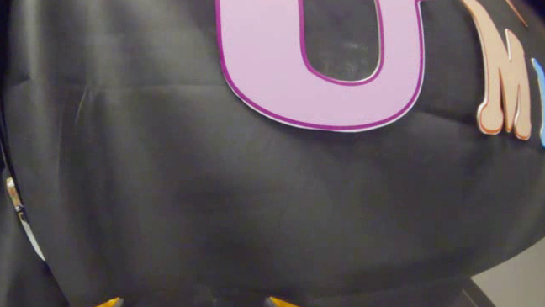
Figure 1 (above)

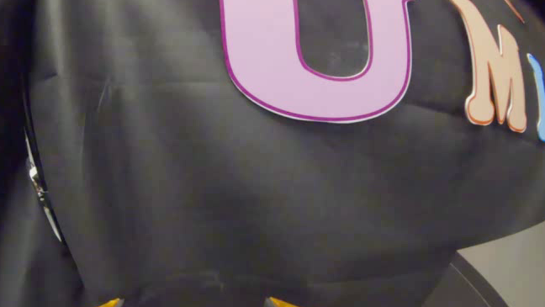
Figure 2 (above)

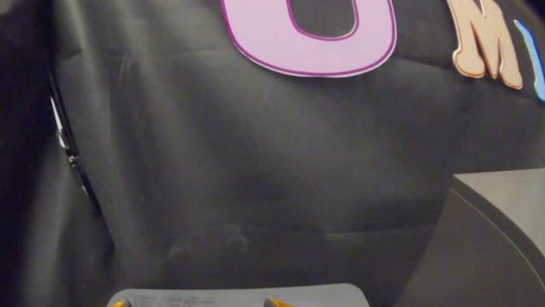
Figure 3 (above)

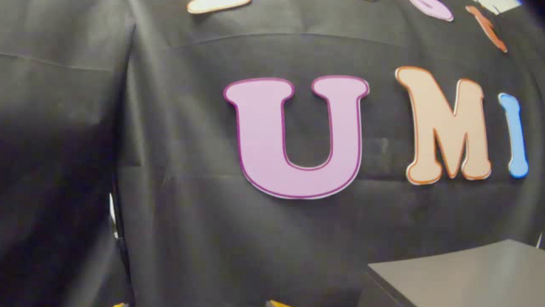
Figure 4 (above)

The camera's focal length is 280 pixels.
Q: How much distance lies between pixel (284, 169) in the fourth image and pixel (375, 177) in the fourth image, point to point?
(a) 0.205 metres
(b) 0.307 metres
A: a
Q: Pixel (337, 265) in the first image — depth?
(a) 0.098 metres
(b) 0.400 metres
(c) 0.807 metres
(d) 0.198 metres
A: b
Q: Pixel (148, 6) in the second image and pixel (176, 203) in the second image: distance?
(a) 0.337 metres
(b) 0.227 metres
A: a
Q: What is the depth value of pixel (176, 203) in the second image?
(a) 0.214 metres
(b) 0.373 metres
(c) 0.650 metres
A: b
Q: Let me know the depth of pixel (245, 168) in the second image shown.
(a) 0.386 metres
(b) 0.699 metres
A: a
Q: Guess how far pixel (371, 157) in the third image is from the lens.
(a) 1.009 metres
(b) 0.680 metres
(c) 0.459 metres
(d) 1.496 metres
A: c
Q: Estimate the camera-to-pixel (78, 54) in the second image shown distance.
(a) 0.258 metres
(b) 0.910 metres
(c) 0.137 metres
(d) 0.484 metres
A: a
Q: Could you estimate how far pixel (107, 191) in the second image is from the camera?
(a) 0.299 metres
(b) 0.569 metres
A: a
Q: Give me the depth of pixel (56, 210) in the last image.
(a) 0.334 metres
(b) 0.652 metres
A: a
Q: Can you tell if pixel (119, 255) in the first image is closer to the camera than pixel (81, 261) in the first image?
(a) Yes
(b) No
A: b
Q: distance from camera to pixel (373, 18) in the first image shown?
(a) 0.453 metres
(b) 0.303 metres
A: b
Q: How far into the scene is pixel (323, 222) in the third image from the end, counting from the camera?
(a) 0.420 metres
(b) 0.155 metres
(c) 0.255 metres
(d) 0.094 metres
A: a
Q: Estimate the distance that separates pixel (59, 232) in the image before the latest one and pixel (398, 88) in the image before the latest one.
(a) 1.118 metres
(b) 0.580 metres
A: b
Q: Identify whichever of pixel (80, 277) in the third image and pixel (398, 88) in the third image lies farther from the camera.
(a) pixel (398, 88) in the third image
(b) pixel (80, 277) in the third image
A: a
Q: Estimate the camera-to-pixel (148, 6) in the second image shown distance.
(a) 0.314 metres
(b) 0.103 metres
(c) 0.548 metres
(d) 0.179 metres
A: a
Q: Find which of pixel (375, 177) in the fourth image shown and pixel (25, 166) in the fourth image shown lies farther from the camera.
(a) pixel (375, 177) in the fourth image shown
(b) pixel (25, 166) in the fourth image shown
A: a
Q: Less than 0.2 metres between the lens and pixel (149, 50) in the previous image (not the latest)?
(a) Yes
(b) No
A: b
